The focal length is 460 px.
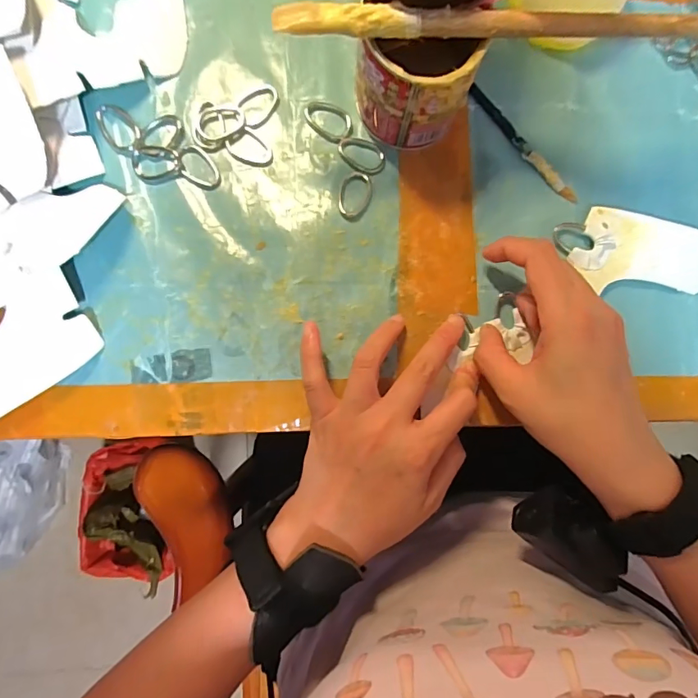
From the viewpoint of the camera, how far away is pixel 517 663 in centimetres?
18.7

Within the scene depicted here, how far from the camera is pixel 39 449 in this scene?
943mm

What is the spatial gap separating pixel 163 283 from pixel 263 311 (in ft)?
0.204

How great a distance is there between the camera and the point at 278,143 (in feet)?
0.979

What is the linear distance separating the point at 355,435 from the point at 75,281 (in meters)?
0.189

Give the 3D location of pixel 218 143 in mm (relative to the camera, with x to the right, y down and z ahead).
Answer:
(-77, -122, 297)

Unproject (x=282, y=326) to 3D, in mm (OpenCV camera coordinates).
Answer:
(-41, -13, 295)

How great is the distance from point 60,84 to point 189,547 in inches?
12.46

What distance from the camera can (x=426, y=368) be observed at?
265 millimetres

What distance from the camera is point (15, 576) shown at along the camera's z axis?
1.008m

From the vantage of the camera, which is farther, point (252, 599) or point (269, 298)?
point (269, 298)

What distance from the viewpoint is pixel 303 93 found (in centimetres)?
29.8

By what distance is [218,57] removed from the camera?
0.299 meters

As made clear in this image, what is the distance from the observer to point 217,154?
297 millimetres

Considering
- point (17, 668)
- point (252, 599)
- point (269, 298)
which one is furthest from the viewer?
point (17, 668)

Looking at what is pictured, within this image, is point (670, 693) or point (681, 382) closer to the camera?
point (670, 693)

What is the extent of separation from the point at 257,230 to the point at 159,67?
104mm

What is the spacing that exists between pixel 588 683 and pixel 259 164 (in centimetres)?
31.8

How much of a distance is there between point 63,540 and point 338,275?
1.072 m

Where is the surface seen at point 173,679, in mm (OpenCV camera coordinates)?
(-98, 185, 250)

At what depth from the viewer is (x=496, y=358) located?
0.266 metres

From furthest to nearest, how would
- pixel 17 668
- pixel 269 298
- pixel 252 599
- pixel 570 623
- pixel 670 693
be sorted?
pixel 17 668 → pixel 269 298 → pixel 252 599 → pixel 570 623 → pixel 670 693

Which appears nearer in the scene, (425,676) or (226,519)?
(425,676)
